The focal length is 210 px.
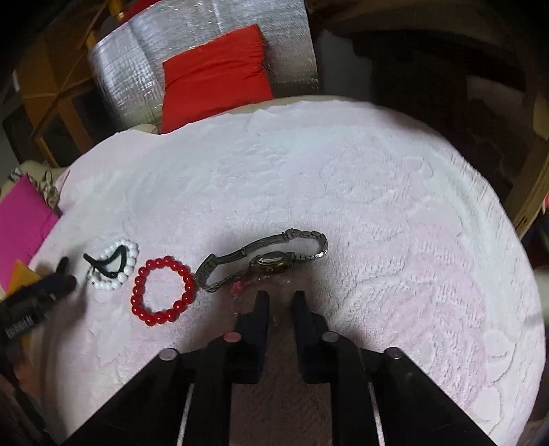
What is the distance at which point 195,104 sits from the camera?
541 mm

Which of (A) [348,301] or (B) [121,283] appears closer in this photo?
(A) [348,301]

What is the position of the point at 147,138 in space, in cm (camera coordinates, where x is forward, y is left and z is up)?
(47.4, 38.2, 30.2)

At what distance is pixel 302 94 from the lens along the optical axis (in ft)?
2.345

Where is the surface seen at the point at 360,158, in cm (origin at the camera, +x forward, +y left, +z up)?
(19.9, -8.7, 8.8)

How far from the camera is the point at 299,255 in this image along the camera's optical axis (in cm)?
14.3

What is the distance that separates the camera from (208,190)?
8.31 inches

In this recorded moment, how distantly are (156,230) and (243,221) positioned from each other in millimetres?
96

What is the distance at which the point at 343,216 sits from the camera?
6.13 inches

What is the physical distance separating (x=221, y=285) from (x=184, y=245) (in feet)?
0.189

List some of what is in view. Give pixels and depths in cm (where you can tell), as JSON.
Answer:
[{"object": "watch", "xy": [271, 262], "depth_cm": 13.9}, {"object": "red bracelet", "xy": [163, 290]}]

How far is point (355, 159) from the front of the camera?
7.85 inches

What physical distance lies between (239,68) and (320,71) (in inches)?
13.22

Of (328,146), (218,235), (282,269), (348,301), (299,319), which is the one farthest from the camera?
(328,146)

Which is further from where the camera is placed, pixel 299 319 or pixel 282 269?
pixel 282 269

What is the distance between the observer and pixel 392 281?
0.117m

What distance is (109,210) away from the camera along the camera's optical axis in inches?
9.94

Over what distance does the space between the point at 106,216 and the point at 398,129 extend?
453 mm
